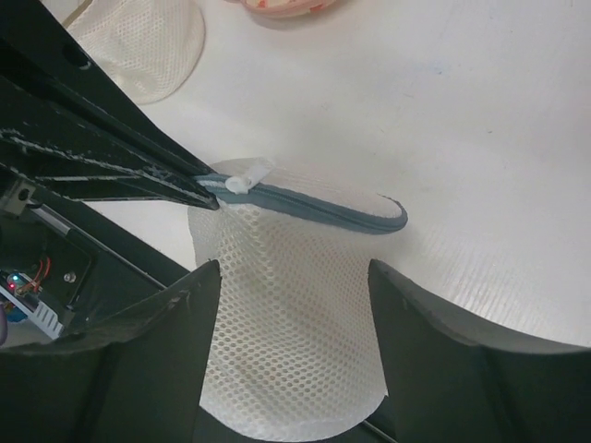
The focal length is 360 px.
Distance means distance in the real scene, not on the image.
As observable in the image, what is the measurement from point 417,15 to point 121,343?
41.8 cm

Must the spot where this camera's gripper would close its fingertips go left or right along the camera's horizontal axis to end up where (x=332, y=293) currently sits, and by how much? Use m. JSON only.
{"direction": "right", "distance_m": 0.021}

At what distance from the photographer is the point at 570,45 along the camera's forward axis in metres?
0.322

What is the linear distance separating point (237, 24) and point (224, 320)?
1.301 ft

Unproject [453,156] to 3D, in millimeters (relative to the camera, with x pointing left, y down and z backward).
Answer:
(-148, -66, -338)

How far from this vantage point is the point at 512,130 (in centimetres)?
32.6

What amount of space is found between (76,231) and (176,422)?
0.452 meters

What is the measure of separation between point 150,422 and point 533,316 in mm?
320

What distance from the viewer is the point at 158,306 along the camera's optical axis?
94mm

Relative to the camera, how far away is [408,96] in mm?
360

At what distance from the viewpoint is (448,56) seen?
1.161 feet

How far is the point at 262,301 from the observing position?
168 mm

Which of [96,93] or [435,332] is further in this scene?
[96,93]

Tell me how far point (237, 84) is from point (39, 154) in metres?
0.304

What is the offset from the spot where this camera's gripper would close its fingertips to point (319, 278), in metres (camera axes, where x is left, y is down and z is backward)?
(-0.013, 0.009, -0.035)

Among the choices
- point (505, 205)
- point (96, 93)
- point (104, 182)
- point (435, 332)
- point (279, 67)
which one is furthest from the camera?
point (279, 67)

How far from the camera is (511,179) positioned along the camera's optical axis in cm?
32.0

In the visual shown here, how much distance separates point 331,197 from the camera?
0.580ft

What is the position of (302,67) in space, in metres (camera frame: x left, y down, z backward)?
(-0.007, -0.177, -0.401)

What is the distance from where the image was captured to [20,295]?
0.477m

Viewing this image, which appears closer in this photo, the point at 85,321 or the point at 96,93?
the point at 96,93

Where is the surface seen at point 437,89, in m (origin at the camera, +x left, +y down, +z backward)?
(-0.138, -0.134, -0.352)

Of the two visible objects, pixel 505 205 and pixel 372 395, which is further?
pixel 505 205

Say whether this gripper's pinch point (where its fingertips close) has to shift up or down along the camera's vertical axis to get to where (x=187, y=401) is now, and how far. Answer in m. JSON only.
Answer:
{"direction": "down", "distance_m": 0.033}

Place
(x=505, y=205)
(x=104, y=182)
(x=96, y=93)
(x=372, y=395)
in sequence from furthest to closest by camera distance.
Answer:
(x=505, y=205) → (x=372, y=395) → (x=104, y=182) → (x=96, y=93)

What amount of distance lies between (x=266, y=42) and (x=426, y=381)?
425mm

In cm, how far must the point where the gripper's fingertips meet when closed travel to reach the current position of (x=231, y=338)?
5.0
